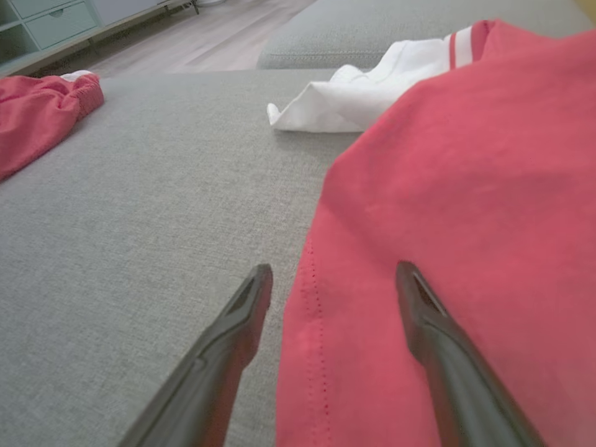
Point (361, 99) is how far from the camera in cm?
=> 15.2 centimetres.
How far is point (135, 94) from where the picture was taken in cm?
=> 34.9 centimetres.
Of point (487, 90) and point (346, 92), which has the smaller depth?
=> Point (487, 90).
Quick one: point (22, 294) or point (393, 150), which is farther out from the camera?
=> Point (22, 294).
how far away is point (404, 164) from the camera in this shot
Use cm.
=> 10.9 centimetres.
